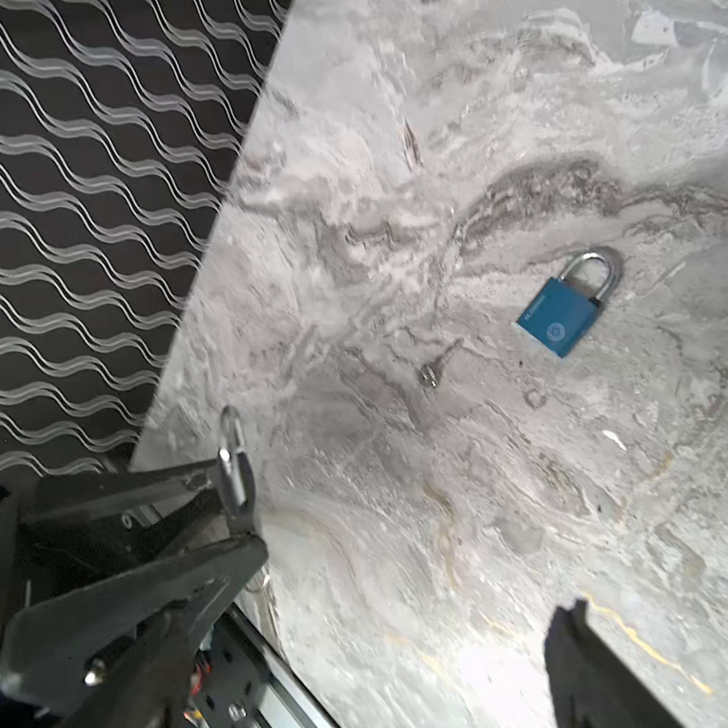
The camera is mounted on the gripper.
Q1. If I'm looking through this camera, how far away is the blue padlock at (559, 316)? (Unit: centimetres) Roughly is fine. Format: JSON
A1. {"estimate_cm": 29}

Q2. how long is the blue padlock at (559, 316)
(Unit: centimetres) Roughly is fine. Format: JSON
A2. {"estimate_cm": 6}

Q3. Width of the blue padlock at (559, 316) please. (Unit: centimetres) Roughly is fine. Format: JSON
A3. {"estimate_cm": 4}

